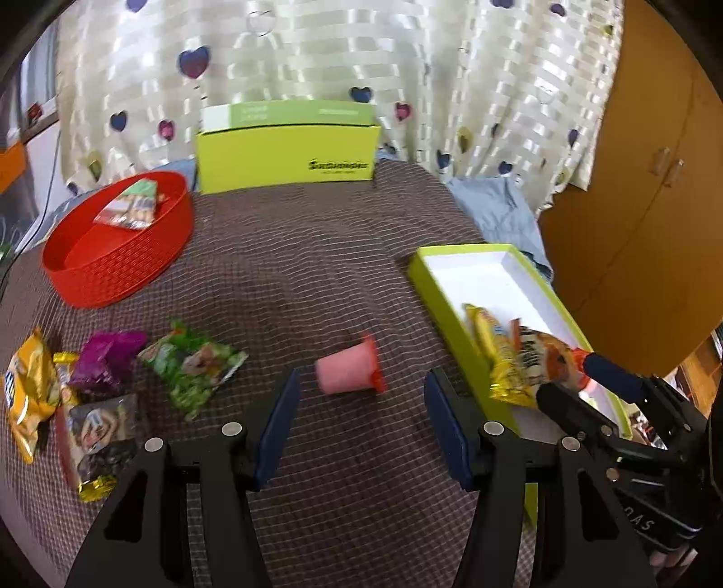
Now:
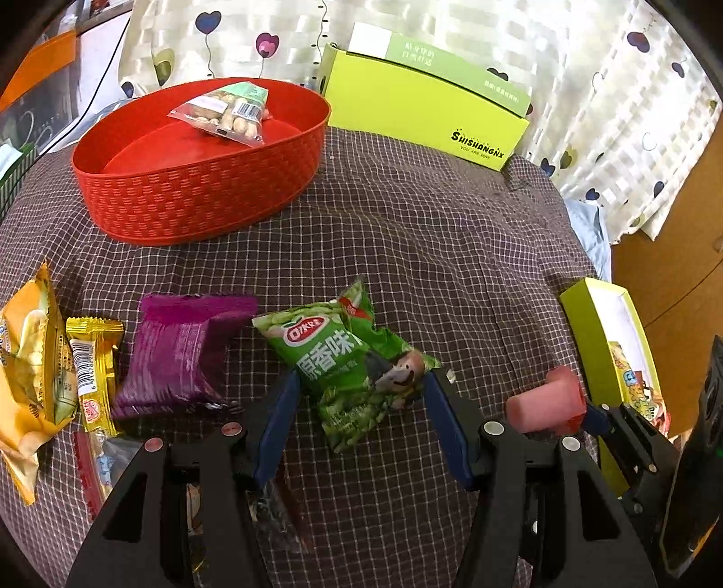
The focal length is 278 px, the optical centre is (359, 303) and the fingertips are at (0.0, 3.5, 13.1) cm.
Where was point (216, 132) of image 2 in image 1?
[124, 226]
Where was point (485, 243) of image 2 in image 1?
[314, 250]
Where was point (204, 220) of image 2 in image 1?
[121, 286]
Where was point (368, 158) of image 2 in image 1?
[229, 212]
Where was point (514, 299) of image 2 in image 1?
[342, 288]
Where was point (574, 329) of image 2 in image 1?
[424, 298]
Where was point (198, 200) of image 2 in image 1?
[116, 274]
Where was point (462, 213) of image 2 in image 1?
[298, 232]
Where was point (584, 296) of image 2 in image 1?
[419, 265]
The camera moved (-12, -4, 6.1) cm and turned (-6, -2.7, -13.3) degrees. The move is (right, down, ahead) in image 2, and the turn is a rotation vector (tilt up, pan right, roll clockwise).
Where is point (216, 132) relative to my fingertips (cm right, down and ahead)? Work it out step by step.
In image 1: (124, 226)
Lens distortion: too large to triangulate
Estimated depth: about 16.8 cm
Right of the camera: about -11.4 cm
Down from the camera: about -13.5 cm
From the fingertips = (right, down, depth) - fingertips = (-11.4, -13.5, 16.8) - (0.0, 3.5, 13.1) = (-11.4, -17.0, 3.7) cm
Between the fingers? no
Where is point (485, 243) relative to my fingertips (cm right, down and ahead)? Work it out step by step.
In image 1: (314, 250)
Lens distortion: too large to triangulate
Estimated depth: about 21.0 cm
Right of the camera: about 10.4 cm
Down from the camera: about -5.0 cm
From the fingertips = (right, down, depth) - fingertips = (10.4, -5.0, 21.0) - (0.0, 3.5, 13.1) = (10.4, -8.5, 7.9) cm
Between the fingers? no
